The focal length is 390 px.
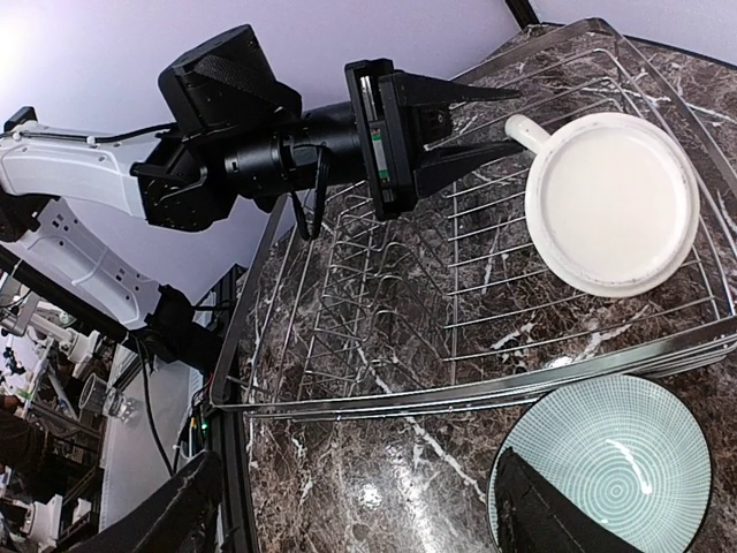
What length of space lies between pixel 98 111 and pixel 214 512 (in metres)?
0.653

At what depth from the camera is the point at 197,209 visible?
27.3 centimetres

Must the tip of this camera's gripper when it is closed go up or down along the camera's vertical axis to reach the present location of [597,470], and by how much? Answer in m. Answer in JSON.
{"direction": "down", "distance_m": 0.051}

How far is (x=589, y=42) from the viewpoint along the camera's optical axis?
41.8 centimetres

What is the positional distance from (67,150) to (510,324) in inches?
15.80

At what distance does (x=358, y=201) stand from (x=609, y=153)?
42.3cm

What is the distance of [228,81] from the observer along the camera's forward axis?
208 millimetres

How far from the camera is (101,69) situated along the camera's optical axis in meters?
0.467

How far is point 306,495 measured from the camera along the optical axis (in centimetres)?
33.4

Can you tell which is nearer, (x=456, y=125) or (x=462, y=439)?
(x=462, y=439)

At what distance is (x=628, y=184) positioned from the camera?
15.9 cm

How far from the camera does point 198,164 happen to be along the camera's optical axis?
25.9cm

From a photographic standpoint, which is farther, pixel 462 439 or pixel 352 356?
pixel 352 356

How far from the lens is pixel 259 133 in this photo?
0.248 meters

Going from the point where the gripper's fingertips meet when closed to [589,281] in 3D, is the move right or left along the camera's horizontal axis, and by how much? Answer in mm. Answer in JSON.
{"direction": "right", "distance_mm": 118}

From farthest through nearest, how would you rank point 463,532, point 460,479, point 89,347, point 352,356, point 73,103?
point 89,347 → point 73,103 → point 352,356 → point 460,479 → point 463,532

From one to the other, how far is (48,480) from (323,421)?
8.970ft

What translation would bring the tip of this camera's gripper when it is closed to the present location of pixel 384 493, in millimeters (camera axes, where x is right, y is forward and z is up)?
(21, 195, -124)

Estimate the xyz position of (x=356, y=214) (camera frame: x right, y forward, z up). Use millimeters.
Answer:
(-2, 546, 87)

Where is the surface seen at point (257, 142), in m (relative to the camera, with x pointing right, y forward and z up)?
(-0.068, 0.249, 0.091)

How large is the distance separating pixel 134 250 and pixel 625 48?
2.804 ft

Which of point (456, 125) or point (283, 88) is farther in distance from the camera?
point (456, 125)

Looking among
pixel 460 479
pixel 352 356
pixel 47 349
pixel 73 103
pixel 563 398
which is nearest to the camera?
pixel 563 398

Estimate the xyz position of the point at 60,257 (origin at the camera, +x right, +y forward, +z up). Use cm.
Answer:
(-34.0, 36.3, 2.3)

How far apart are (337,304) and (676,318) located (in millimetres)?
350

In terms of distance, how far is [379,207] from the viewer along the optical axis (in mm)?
241

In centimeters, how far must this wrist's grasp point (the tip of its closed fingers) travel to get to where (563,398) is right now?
13.4
